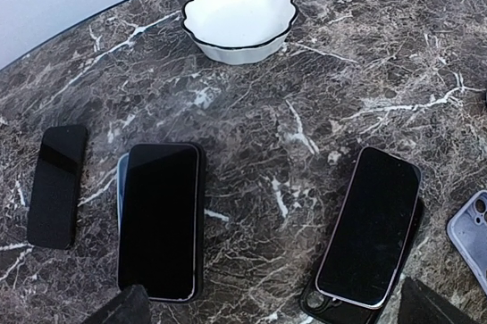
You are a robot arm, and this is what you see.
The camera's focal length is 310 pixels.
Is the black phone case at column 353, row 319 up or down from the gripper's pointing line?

Down.

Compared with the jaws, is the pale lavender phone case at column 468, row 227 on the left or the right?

Right.

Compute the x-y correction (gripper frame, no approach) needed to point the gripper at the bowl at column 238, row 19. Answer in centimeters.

Left 4.4cm, up 8.2cm.

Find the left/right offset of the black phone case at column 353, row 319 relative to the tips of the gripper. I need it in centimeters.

Right 7.5cm.

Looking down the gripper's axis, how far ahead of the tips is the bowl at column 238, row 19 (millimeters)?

About 350mm.

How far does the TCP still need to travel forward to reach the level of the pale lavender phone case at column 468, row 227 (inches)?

About 5.9in.

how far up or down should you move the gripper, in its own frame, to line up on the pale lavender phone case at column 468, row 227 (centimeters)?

Down 10.5cm.

